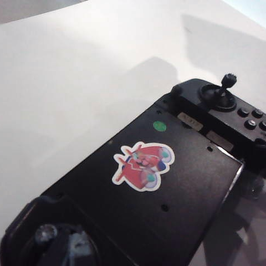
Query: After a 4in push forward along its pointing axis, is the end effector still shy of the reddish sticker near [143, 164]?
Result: No
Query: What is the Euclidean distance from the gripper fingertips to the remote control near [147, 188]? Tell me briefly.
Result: 2.8in from the fingertips.
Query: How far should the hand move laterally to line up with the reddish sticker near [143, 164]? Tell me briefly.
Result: For the reddish sticker near [143, 164]: 1.5in right.
